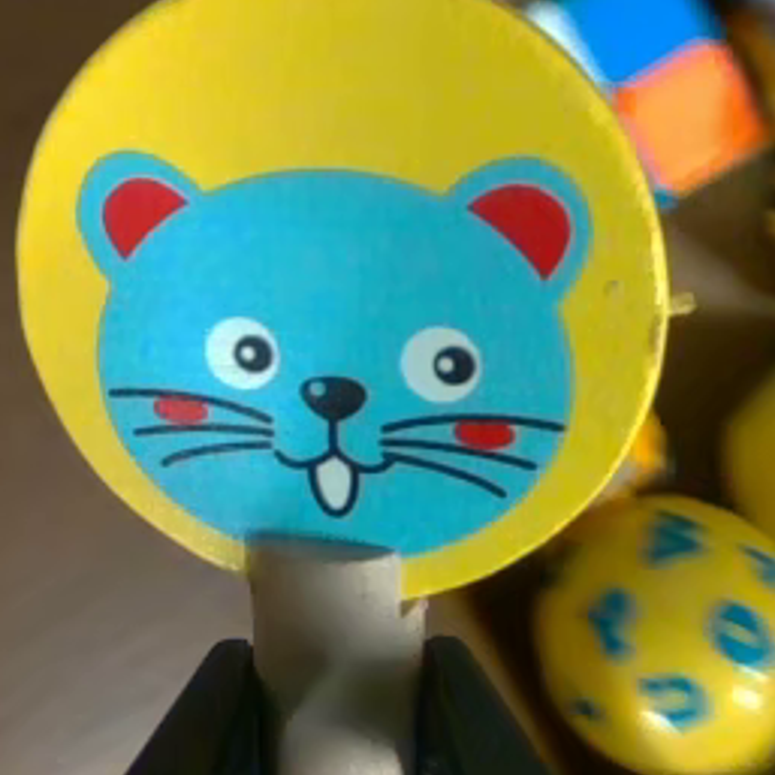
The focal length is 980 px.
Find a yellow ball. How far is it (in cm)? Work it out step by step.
Pixel: (680, 610)
Opposite edges: (627, 767), (740, 520)
Span in pixels = √((740 - 627)² + (767 - 520)²) = 272 px
Real span ≈ 6.0 cm
Depth = focal length · real span / span in pixels = 980 · 6.0 / 272 = 21.6 cm
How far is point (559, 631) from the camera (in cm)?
22.5
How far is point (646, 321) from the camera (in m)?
0.070
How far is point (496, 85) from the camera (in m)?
0.066
